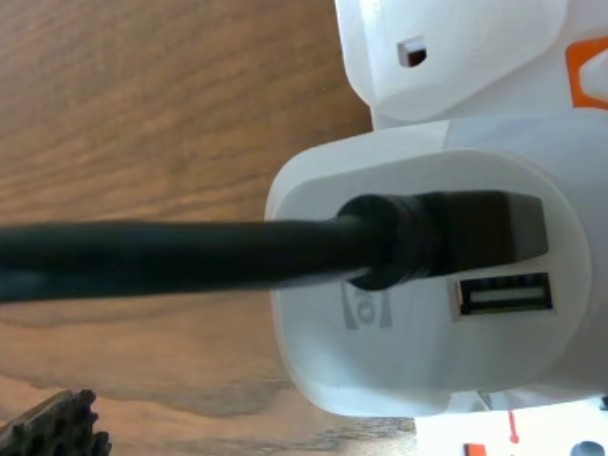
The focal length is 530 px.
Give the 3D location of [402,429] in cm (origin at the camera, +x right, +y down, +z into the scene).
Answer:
(2.8, 5.7, 14.7)

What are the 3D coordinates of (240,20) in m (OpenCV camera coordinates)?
(-0.020, -0.068, 0.173)

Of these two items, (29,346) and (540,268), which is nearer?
(540,268)

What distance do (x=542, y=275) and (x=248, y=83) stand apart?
124mm

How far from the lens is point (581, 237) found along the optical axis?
0.069 m

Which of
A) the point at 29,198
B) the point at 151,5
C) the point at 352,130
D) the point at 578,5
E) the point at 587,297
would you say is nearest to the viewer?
the point at 587,297

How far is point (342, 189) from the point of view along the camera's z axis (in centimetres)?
9.0

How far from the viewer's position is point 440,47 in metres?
0.108

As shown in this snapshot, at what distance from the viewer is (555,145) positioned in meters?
0.074

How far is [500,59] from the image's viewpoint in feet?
0.337

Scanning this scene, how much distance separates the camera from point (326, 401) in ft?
0.314

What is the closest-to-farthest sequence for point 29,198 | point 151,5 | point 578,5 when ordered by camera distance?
point 578,5 → point 151,5 → point 29,198

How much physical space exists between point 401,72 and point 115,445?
0.181 metres

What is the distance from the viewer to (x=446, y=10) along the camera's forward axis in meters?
0.107

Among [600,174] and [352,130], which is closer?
[600,174]

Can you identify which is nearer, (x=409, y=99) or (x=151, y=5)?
(x=409, y=99)

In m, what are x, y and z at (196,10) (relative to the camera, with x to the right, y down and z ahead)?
(-0.036, -0.074, 0.182)

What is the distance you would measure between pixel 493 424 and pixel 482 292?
0.046m

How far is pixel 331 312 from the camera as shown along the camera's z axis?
0.090 meters

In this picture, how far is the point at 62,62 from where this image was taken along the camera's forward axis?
0.219 metres

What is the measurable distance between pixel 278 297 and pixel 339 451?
84mm

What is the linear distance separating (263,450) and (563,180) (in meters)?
0.138
